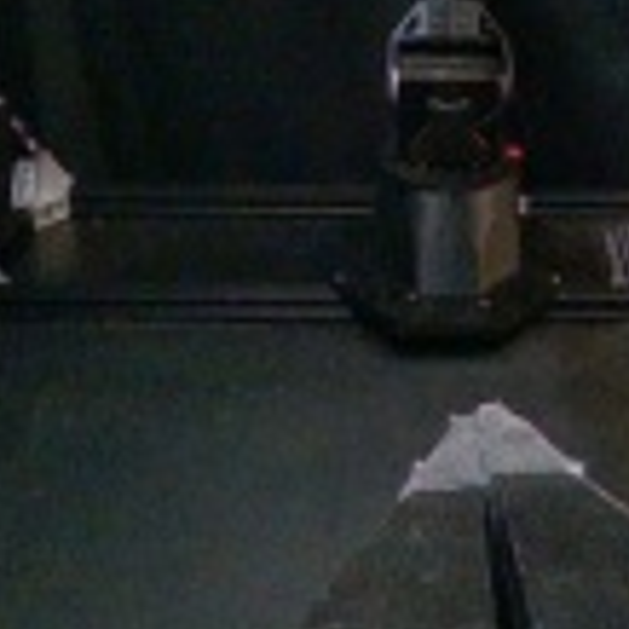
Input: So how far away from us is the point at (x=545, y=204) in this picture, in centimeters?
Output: Approx. 90.1 centimeters
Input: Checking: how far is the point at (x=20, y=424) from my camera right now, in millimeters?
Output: Approx. 690 millimeters
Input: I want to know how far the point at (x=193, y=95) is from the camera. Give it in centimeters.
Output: Approx. 96.8 centimeters
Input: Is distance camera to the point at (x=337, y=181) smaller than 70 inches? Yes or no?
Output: Yes
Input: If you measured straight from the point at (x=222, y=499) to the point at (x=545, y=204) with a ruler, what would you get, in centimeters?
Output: Approx. 44.8 centimeters
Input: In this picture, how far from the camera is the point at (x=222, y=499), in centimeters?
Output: Approx. 61.3 centimeters
